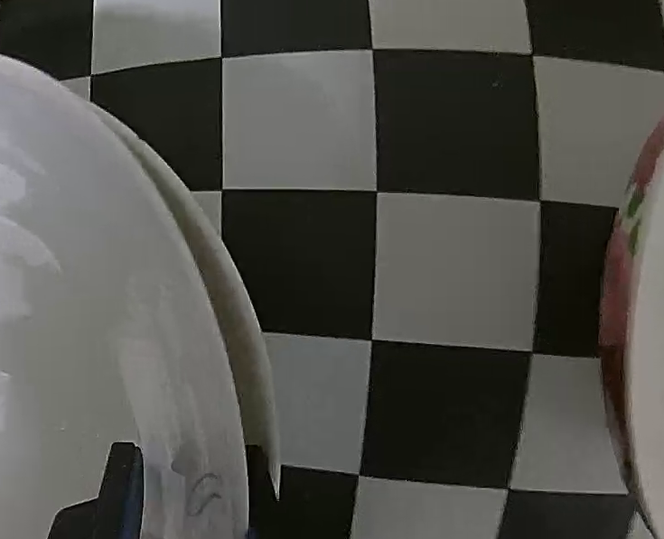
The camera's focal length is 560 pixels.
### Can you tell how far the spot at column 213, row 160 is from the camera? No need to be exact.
The spot at column 213, row 160 sits about 15 cm away.

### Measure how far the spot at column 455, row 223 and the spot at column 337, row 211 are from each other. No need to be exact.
I'd say 3 cm.

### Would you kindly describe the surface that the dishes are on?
A black and white checkered surface

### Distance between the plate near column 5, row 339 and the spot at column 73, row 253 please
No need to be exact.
I get 4 cm.

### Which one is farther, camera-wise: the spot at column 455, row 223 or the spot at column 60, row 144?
The spot at column 455, row 223 is farther.

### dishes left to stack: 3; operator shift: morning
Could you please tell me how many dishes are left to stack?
3 dishes

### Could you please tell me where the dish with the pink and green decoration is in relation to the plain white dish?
To its right

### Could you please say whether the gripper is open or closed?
The gripper is open, with its two dark fingers apart.

